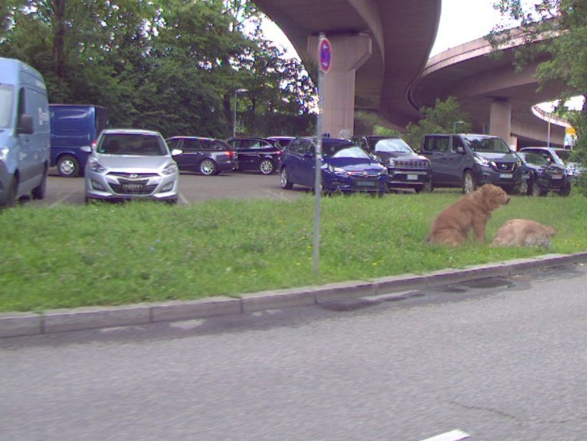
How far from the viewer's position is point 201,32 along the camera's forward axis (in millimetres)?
43026

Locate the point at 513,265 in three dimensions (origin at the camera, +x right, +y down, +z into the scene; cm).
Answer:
(345, 67, 1108)

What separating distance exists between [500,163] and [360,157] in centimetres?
870

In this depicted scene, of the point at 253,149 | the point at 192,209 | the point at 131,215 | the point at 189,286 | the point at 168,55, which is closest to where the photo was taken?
the point at 189,286

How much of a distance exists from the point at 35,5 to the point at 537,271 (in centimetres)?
2748

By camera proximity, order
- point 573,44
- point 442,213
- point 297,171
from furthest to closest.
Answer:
point 573,44, point 297,171, point 442,213

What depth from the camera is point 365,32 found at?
4148 cm

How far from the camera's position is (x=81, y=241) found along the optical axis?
27.7ft

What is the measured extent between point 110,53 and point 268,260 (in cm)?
3366

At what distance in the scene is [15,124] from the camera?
10901 mm

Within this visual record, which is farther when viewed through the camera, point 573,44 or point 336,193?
point 573,44

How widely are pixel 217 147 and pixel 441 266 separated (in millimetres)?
17801

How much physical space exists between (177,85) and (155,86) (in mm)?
1295

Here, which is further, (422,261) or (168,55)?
(168,55)

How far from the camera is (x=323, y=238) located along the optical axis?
10.4 m

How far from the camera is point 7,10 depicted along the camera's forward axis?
3480 cm

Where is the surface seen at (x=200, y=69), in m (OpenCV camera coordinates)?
(-6.15, -9.57, 45.33)

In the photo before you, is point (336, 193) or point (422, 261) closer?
point (422, 261)

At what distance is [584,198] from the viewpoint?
2018cm

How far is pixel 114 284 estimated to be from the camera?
720cm

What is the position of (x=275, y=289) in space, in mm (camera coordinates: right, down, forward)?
(-203, 741, 7922)

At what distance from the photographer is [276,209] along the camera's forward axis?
12217mm

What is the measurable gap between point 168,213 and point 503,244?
5549mm
